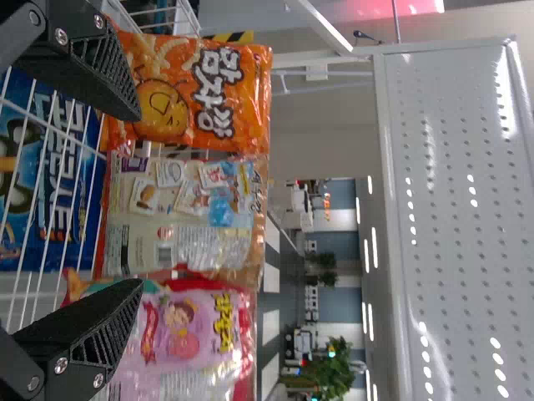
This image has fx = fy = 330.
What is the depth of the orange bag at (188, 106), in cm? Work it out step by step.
Actual size ~ 13.8 cm
Edges: (187, 145), (192, 39)
Size in pixels = sqrt((192 - 187)**2 + (145 - 39)**2) = 106 px
Depth = focal length * actual size / size in pixels = 330 * 13.8 / 106 = 43.0 cm
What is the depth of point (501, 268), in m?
0.379
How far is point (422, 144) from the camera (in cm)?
42.9
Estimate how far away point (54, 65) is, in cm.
10.8
